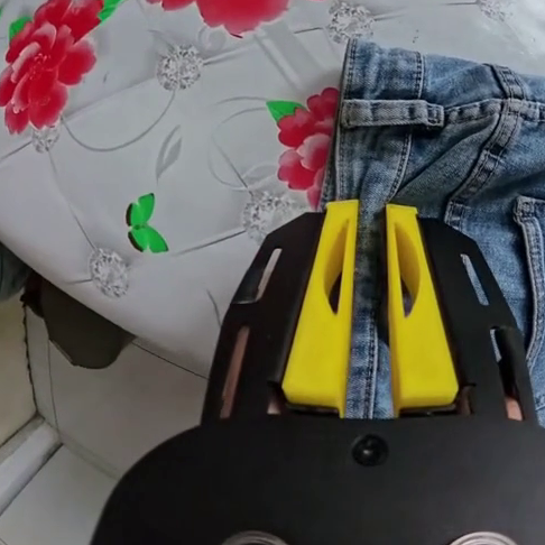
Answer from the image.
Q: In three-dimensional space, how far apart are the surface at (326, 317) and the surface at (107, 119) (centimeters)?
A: Approximately 18.6cm.
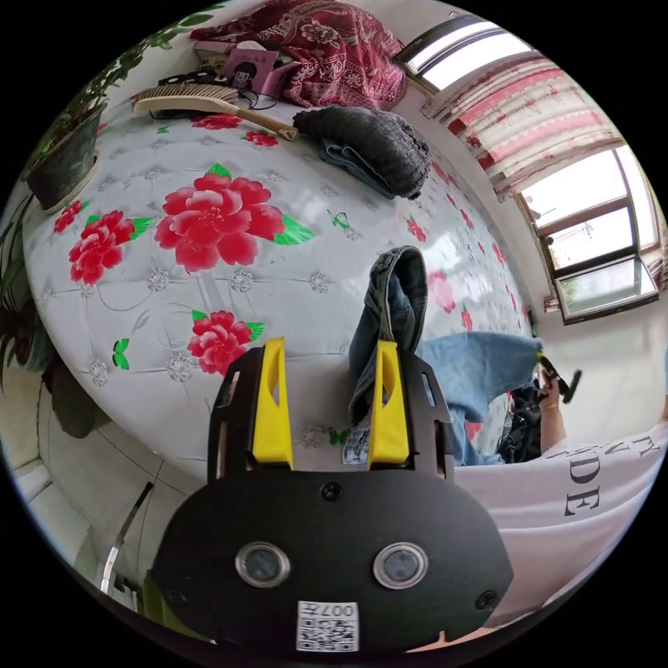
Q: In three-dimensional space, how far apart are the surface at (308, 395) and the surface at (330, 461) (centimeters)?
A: Approximately 9.6cm.
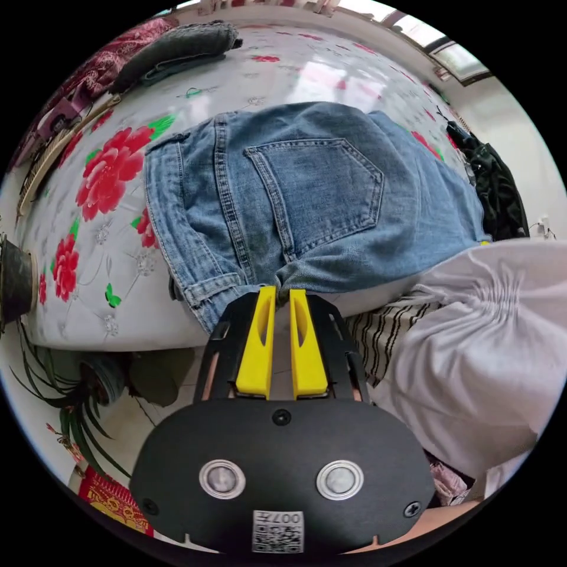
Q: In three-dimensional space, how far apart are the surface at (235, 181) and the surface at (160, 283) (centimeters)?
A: Approximately 14.2cm.
